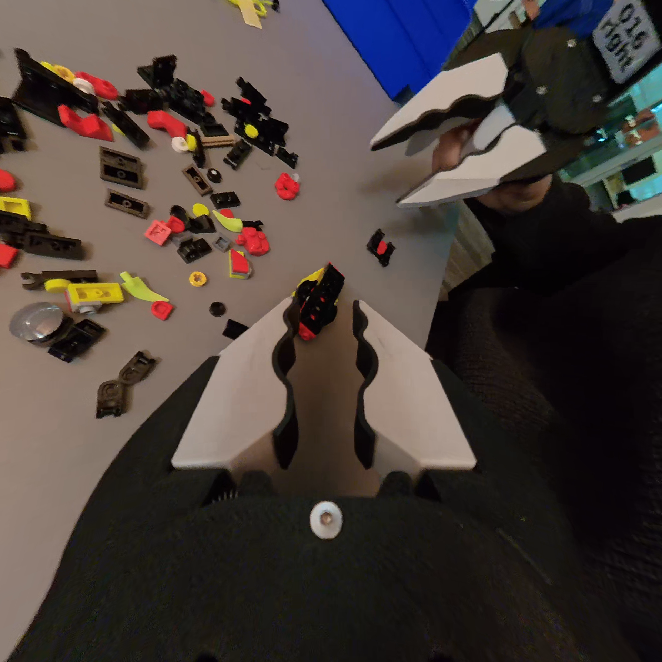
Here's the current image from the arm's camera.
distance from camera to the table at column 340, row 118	27.0 cm
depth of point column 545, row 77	18.0 cm
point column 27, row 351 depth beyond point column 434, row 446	3.6 cm
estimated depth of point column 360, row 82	31.1 cm
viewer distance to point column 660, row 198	216.6 cm
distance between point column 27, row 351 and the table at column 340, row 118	29.7 cm
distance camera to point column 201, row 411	7.5 cm
